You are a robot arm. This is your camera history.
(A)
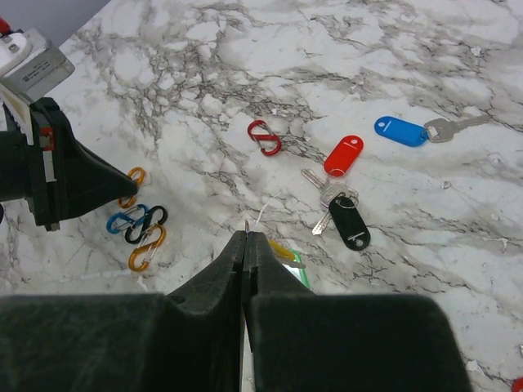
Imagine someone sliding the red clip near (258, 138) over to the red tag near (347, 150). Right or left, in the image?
Right
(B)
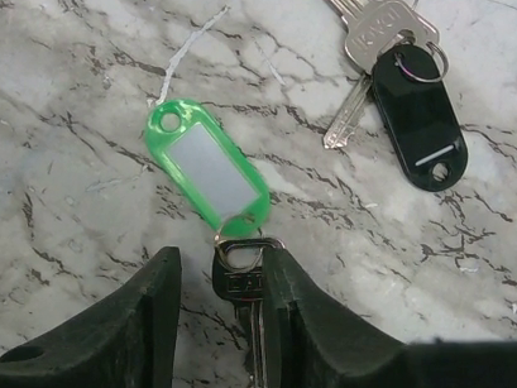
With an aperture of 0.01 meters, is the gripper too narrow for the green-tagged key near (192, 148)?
Yes
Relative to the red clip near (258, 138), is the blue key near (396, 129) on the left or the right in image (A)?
Right
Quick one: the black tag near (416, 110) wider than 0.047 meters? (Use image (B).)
No
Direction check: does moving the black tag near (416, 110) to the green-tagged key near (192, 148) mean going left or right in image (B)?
Left
